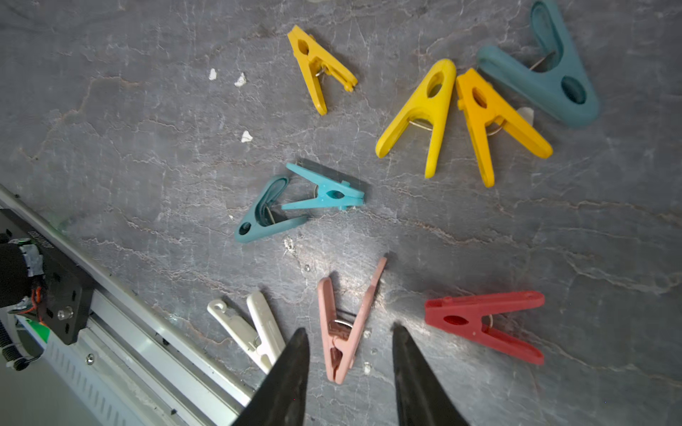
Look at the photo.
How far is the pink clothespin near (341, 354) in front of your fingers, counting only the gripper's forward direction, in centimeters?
3.5 cm

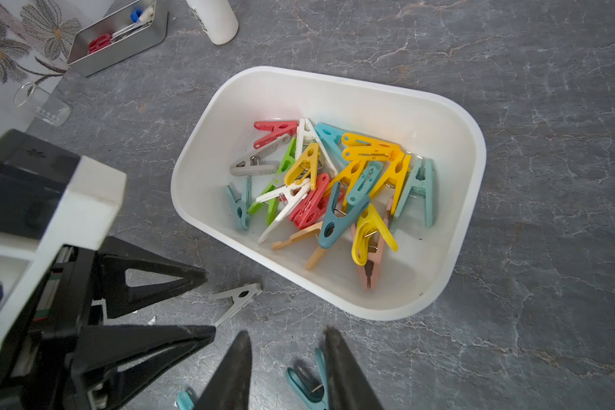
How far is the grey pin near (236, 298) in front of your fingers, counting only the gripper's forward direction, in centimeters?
12.4 cm

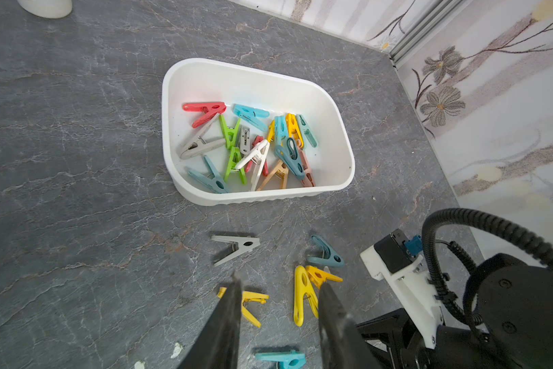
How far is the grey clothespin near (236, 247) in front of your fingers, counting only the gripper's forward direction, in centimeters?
13.2 cm

